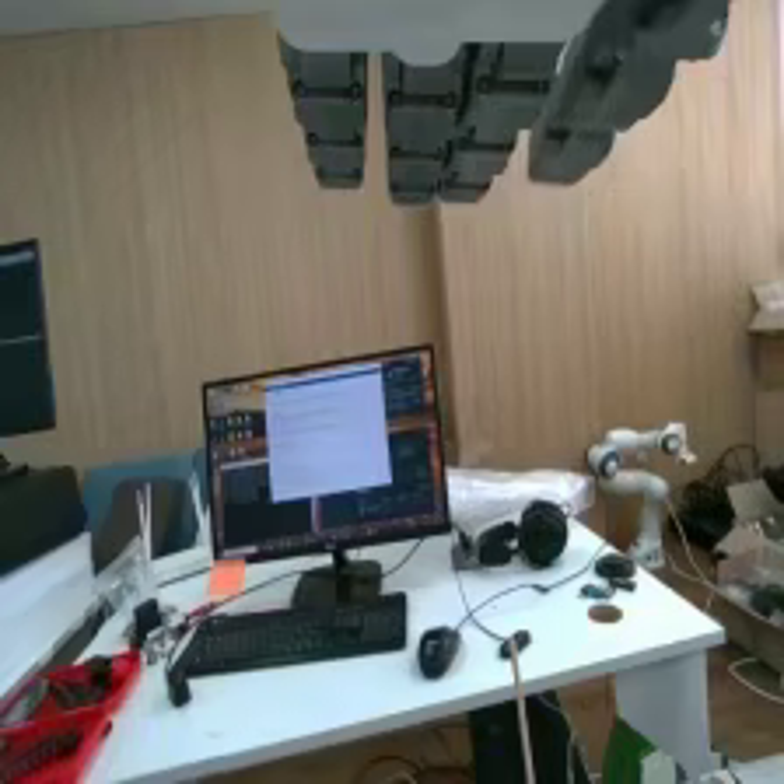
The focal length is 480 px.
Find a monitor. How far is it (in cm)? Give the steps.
Pixel: (327, 449)
Edge pixels: (212, 491), (442, 468)
Apparent span = sqrt((442 - 212)^2 + (491 - 468)^2) = 231 px
Real span ≈ 52.5 cm
Depth = focal length * real span / apparent span = 480 * 52.5 / 231 = 109.1 cm
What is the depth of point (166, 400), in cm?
265.1
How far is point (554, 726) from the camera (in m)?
1.030
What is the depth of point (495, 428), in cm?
266.2
